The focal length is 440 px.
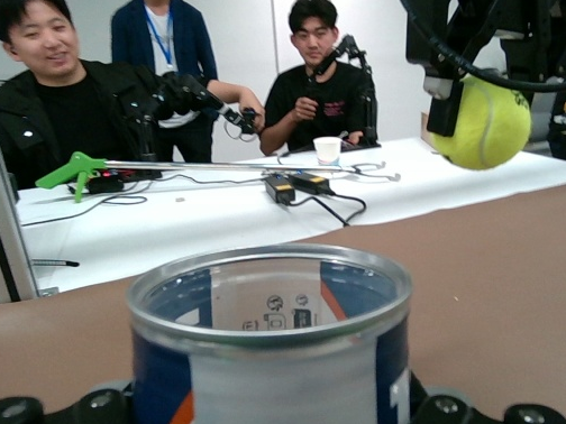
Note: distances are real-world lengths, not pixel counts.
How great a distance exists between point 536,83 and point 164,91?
141.3 cm

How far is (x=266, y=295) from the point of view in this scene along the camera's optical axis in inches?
5.86

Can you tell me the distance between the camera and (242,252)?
0.496ft

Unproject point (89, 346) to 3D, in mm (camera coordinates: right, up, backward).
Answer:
(-206, -143, -478)

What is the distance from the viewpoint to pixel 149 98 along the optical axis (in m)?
1.44

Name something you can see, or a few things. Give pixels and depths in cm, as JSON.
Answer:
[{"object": "held ball", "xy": [491, 123], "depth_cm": 29.7}]

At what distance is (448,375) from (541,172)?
2.673ft

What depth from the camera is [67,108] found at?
1362 millimetres

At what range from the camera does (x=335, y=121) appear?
1.70 meters

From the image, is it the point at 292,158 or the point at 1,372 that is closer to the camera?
the point at 1,372

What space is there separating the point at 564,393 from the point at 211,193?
805 millimetres

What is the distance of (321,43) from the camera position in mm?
1566

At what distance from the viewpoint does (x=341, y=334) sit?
0.09 meters

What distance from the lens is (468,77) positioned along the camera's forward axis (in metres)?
0.30

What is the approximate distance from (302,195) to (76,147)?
2.689ft

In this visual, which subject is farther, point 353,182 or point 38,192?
point 38,192

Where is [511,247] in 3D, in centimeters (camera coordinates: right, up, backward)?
(34.2, -5.3, -62.9)

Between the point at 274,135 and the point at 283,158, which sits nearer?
the point at 283,158
